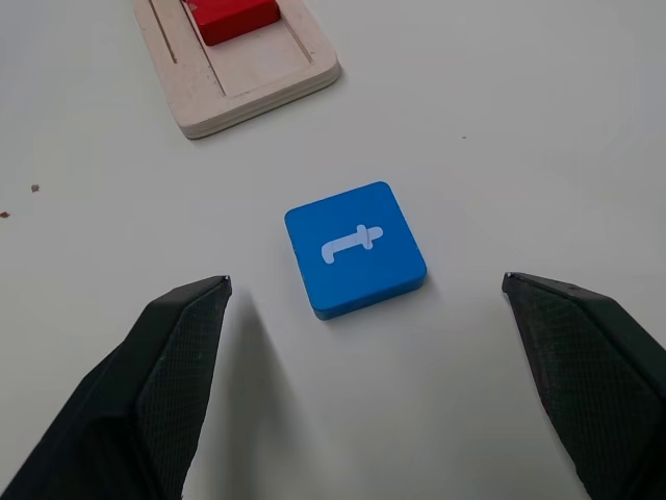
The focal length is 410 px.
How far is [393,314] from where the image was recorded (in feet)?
0.351

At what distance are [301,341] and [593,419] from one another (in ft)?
0.210

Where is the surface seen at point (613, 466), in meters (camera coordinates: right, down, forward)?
(0.046, 0.034, 0.064)

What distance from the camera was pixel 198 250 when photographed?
121mm

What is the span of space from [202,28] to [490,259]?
0.129m

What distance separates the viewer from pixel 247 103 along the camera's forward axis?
13.8 centimetres

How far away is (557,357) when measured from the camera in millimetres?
79

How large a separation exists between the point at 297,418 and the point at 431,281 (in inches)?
1.91

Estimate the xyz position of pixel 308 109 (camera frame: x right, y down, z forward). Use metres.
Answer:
(-0.006, -0.049, 0.143)

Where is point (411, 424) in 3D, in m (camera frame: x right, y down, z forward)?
(0.020, 0.040, 0.095)

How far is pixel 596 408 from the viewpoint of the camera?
68 mm

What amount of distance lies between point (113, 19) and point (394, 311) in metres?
0.172

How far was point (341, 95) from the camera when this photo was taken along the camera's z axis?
0.145 meters

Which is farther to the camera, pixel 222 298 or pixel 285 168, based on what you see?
pixel 285 168

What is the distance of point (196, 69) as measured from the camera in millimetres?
147

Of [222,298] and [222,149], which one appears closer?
[222,298]

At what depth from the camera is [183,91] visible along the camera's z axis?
14.3 cm

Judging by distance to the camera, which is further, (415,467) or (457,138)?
(457,138)

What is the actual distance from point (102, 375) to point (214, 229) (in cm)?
6.8

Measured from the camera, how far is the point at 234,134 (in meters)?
0.142
